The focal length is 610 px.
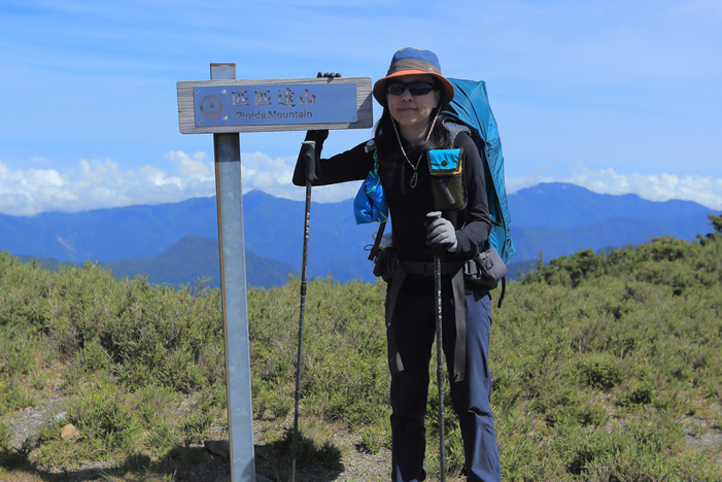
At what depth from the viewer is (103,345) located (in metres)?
6.30

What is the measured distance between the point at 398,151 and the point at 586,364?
13.9 feet

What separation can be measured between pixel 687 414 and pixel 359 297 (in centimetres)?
429

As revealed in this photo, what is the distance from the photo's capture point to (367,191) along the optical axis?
3.85 meters

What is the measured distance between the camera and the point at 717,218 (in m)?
17.3

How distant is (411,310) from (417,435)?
0.85m

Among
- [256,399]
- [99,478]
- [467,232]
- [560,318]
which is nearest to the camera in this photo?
[467,232]

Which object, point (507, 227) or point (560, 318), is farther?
point (560, 318)

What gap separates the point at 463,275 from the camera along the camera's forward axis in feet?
12.1

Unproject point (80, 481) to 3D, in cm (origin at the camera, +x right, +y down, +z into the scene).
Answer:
(-202, 173, 437)

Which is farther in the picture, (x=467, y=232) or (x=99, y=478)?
(x=99, y=478)

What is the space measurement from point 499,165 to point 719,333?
6.40m

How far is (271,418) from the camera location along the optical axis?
555 cm

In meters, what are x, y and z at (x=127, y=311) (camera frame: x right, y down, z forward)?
(-2.44, 0.74, 6.42)

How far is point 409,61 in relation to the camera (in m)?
3.62

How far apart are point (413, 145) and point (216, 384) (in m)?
3.38

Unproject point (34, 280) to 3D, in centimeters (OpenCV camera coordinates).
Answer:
(-398, 49, 752)

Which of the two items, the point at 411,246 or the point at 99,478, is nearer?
the point at 411,246

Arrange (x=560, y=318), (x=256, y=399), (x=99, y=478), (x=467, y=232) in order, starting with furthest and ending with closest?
(x=560, y=318) > (x=256, y=399) > (x=99, y=478) > (x=467, y=232)

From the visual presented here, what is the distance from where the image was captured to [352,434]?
5429mm

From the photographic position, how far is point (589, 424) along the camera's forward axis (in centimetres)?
582

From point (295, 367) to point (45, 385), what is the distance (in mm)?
2309

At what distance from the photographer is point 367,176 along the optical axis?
390cm
